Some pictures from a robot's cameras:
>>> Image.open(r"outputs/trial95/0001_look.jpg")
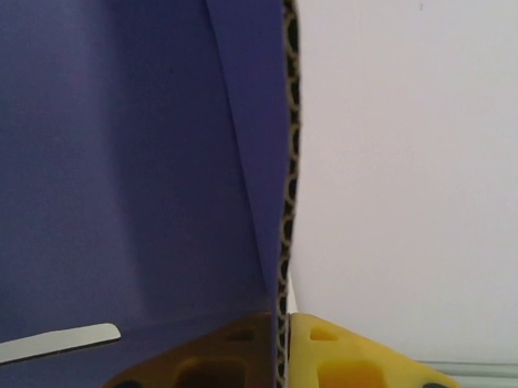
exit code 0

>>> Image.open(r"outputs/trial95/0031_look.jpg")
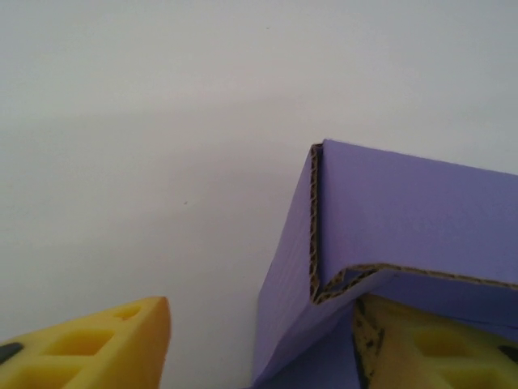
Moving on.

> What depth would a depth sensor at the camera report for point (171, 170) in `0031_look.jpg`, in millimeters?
The camera is 195 mm from point (171, 170) in `0031_look.jpg`.
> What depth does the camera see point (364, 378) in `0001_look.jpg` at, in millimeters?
73 mm, roughly.
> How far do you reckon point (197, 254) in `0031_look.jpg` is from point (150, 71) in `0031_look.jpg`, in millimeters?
My estimate is 155 mm.
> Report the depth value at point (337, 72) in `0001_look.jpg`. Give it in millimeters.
Maybe 435 mm.
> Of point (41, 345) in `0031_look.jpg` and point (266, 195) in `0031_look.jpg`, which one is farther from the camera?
Point (266, 195) in `0031_look.jpg`, I'd say.
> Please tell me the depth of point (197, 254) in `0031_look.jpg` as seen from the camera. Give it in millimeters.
Point (197, 254) in `0031_look.jpg` sits about 167 mm away.
